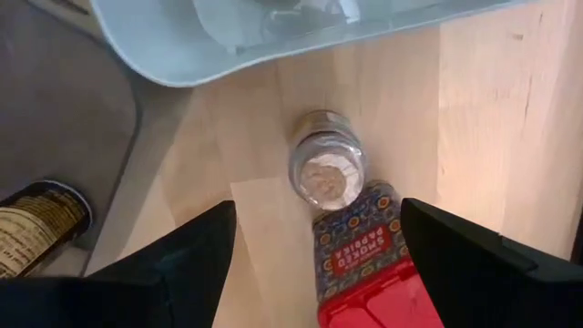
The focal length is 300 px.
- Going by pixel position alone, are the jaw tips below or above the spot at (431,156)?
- below
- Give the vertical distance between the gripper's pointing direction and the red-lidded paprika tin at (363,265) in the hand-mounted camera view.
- down: 4.8 centimetres
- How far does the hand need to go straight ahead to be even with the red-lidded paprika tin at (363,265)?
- approximately 3.0 centimetres
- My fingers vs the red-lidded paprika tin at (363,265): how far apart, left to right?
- right: 2.8 centimetres
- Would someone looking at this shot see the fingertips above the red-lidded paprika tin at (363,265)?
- yes
